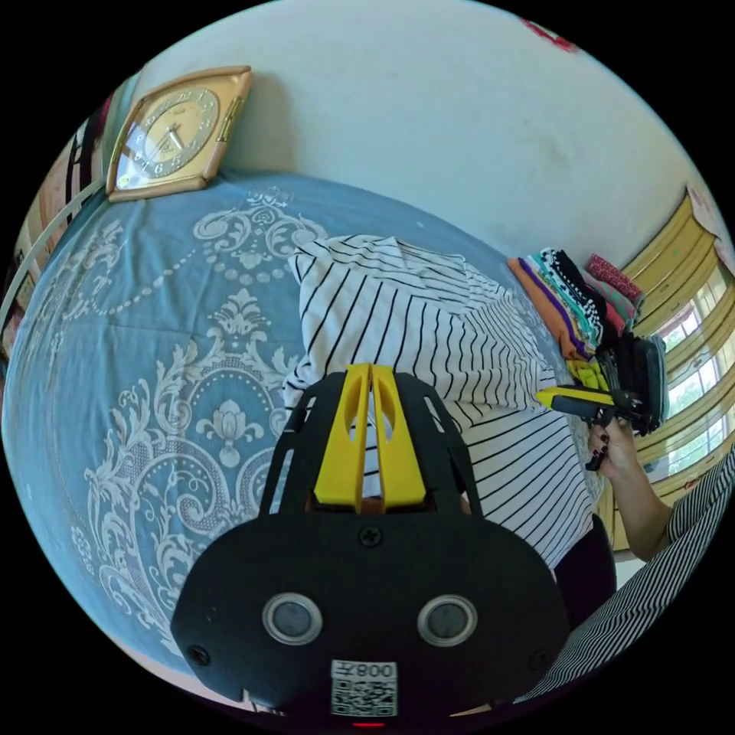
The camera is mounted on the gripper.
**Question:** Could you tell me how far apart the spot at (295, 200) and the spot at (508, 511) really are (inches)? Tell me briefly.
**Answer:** 32.6 inches

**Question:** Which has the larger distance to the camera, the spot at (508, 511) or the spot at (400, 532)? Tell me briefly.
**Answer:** Looks like the spot at (508, 511).

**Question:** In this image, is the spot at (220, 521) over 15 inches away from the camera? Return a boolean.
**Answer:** false

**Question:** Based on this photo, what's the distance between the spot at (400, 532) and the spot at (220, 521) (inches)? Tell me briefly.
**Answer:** Roughly 9.1 inches in a straight line.

